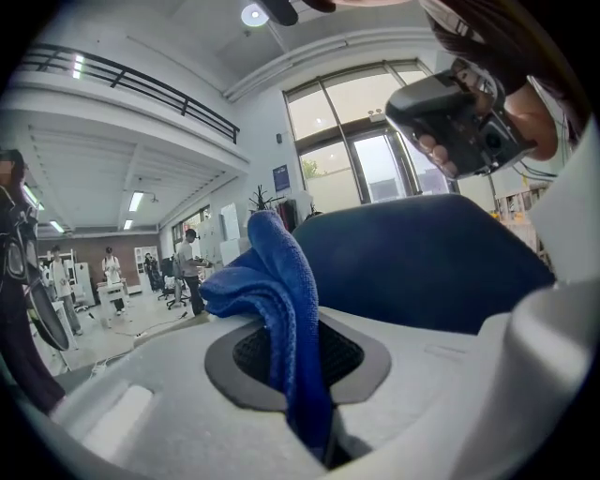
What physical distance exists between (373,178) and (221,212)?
2936mm

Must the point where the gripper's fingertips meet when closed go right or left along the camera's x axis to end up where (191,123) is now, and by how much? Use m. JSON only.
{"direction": "left", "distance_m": 1.614}

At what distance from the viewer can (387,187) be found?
208.2 cm

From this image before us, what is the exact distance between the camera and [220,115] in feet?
8.084

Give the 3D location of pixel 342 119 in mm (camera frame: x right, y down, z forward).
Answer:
(896, -2371, 2275)

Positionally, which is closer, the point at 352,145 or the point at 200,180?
the point at 352,145

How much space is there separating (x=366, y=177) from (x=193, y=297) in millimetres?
3702

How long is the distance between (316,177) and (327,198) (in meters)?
0.475

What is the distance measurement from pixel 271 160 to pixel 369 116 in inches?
81.52

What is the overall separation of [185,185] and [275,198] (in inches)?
99.76

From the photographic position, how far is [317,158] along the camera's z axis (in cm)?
255.9

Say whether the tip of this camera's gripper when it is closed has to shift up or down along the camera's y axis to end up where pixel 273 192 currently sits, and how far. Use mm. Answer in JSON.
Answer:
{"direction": "up", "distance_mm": 902}

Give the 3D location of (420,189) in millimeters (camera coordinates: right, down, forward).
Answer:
(1987, -784, 1812)

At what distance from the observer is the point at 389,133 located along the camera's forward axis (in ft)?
6.409

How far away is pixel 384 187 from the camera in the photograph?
2.101 metres

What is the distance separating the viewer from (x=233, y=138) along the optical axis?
276.2cm

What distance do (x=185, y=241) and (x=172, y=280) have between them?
168.9 cm

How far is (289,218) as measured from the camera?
2.102 meters

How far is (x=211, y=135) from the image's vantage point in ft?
6.052

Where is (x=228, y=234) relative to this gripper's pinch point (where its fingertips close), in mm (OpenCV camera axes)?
(-1358, -119, 2495)

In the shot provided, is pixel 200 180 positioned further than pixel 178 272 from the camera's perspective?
Yes

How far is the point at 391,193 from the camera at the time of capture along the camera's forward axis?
2.061m

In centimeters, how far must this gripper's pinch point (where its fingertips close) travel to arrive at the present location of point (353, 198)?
253.5

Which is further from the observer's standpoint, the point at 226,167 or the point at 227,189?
the point at 227,189

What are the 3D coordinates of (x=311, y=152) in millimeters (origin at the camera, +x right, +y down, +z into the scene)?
(282, -1728, 2593)
